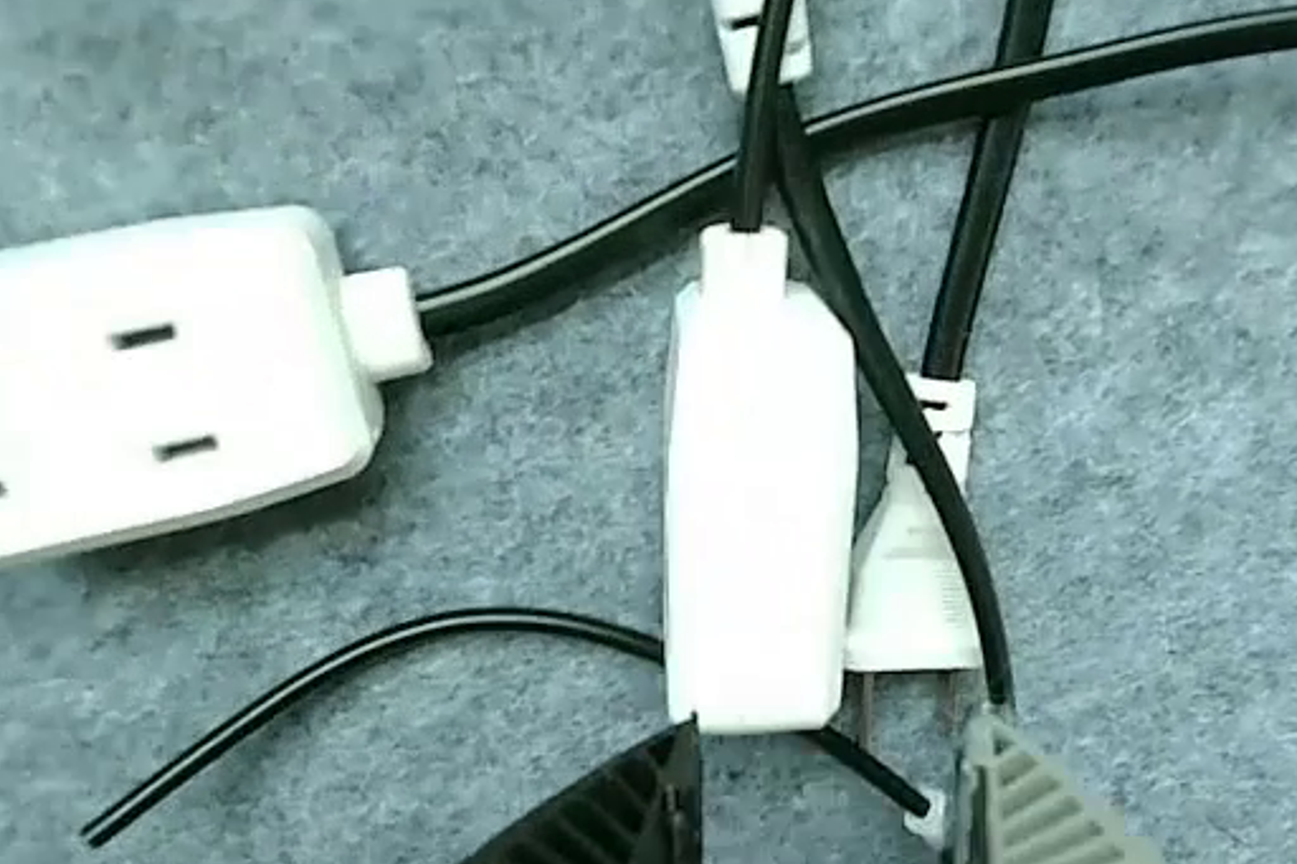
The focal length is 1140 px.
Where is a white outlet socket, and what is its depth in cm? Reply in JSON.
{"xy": [138, 378], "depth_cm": 11.6}
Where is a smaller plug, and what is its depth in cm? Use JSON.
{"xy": [920, 556], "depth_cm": 15.1}
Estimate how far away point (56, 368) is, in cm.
11.4
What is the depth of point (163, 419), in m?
0.12
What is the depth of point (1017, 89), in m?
0.13
